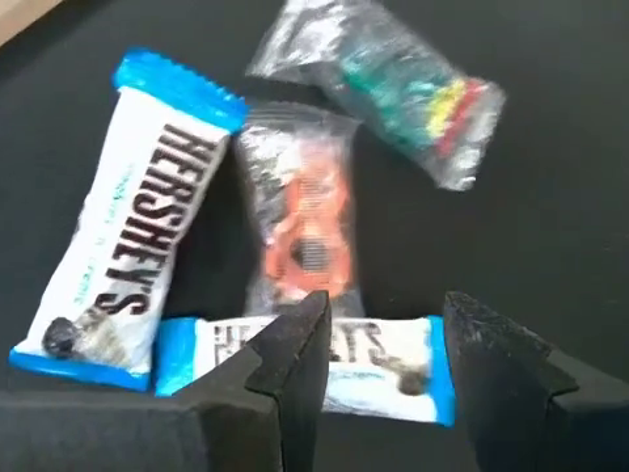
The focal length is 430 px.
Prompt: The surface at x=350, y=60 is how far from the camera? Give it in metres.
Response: Roughly 0.124 m.

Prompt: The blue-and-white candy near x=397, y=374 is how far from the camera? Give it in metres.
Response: Roughly 0.128 m.

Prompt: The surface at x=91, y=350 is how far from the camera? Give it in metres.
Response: Roughly 0.117 m.

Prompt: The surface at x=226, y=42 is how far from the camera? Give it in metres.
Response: Roughly 0.127 m.

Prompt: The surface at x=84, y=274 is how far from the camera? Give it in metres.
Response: Roughly 0.113 m.

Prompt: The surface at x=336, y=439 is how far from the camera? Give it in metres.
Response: Roughly 0.145 m.

